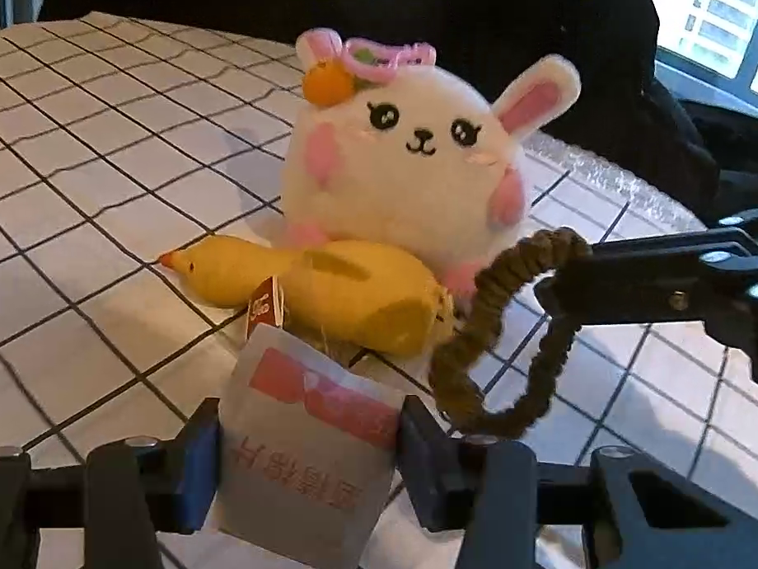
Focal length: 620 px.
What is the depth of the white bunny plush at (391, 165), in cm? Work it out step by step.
Actual size ≈ 9.8 cm
Edges: (286, 154), (523, 181)
Size in pixels = √((523 - 286)² + (181 - 154)²) = 239 px
Distance = focal length · actual size / size in pixels = 620 · 9.8 / 239 = 25.4 cm
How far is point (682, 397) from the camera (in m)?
0.240
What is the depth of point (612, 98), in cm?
57.8
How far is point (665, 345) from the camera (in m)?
0.268
